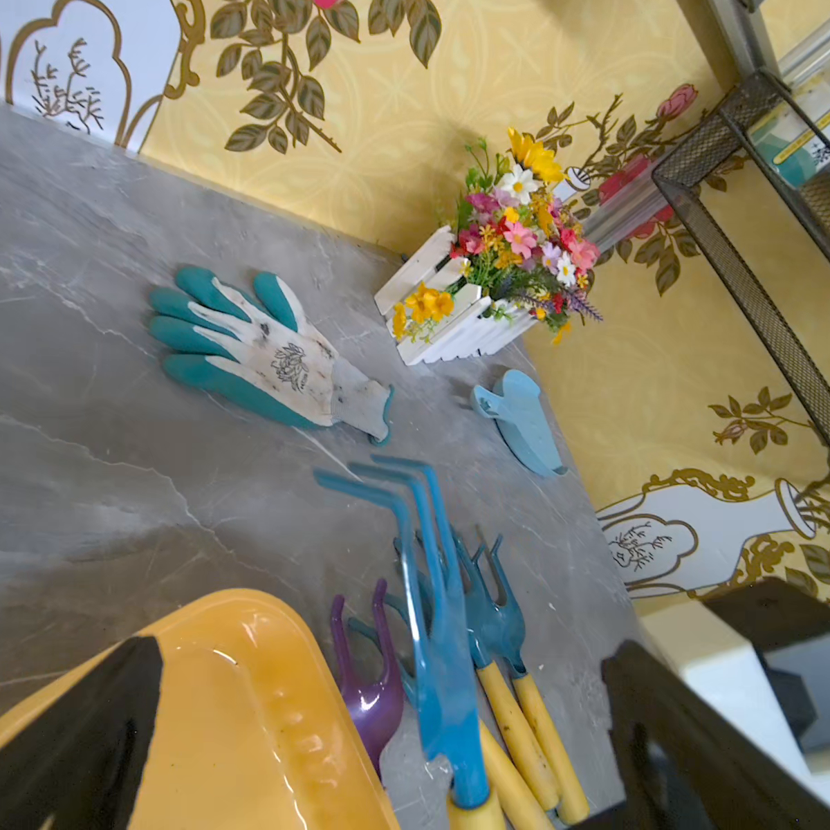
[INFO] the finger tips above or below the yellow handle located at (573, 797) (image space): above
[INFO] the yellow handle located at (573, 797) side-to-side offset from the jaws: 16 cm to the right
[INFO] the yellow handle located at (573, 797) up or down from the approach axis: down
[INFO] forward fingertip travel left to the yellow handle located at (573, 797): 13 cm
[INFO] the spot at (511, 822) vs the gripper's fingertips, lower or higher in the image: lower
